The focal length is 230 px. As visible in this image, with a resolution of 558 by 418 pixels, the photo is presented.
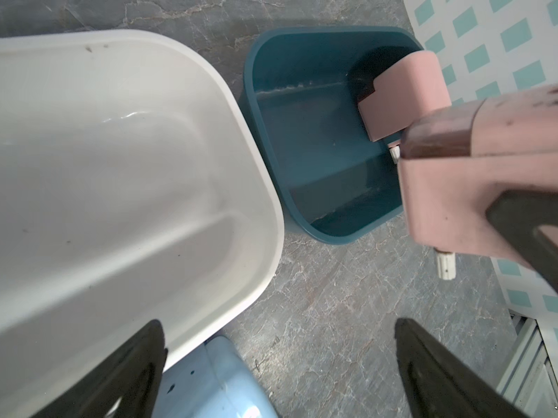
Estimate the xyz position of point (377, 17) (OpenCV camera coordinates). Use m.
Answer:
(0.149, -0.271, 0.346)

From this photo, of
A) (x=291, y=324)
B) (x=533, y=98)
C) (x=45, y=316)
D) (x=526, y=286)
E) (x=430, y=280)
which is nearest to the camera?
(x=533, y=98)

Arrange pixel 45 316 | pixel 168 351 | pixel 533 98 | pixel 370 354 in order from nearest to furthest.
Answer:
pixel 533 98 < pixel 168 351 < pixel 45 316 < pixel 370 354

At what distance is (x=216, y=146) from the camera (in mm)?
185

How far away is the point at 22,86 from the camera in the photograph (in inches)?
4.62

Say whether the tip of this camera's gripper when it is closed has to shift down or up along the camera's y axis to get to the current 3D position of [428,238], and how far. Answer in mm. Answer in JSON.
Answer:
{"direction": "up", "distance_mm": 31}

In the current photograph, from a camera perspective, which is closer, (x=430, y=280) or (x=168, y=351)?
(x=168, y=351)

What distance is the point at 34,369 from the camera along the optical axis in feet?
0.461

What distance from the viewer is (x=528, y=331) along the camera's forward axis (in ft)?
1.425

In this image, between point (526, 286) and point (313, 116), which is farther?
point (526, 286)

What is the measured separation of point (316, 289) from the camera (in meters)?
0.240

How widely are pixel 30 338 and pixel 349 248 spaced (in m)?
0.263

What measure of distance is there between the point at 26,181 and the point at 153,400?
0.497ft

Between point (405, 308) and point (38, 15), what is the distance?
0.430 meters

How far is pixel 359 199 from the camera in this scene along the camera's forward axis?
27.8 centimetres

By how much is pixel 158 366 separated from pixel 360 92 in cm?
32.2

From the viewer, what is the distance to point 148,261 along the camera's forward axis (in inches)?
6.79

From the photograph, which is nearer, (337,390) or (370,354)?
(337,390)

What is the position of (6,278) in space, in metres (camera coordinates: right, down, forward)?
(-0.163, 0.039, 0.139)

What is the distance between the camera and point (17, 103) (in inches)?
4.92

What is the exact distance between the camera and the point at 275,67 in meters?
0.206

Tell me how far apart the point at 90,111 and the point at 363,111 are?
10.88 inches

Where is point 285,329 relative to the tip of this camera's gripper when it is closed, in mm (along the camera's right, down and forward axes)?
(7, 56, 122)

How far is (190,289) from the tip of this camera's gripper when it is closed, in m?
0.111

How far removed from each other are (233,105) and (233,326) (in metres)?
0.162

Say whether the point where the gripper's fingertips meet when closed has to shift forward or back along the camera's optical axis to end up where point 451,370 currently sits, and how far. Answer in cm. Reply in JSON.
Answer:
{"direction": "back", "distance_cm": 3.5}

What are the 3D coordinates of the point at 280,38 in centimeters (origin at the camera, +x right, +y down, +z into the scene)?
(0.1, -12.3, 17.6)
